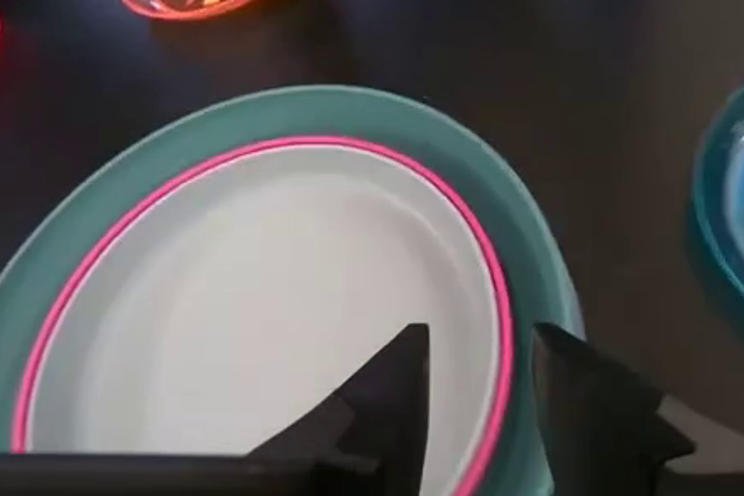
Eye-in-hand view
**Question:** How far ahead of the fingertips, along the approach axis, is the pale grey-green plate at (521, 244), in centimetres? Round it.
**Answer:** ~10 centimetres

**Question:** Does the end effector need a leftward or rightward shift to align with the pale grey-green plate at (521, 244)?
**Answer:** Right

